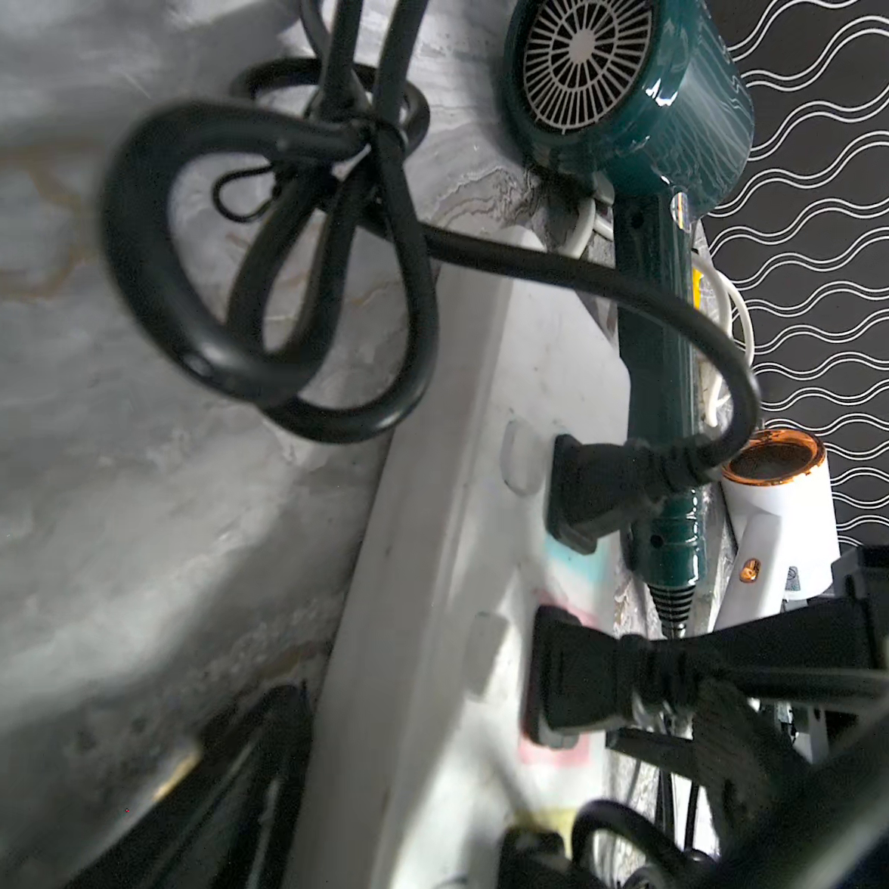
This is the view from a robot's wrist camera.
(1) From the camera's viewpoint, on which side of the black plug at (589, 496) is the white power strip at (428, 772) located: left or right?
Solution: left
(2) If the black plug at (589, 496) gets towed away from the middle of the image, which side goes last, left or right?
Solution: left
(3) Rotating the picture 90 degrees counterclockwise, which would sit farther right, the black plug at (589, 496) or the white power strip at (428, 772)?
Solution: the white power strip
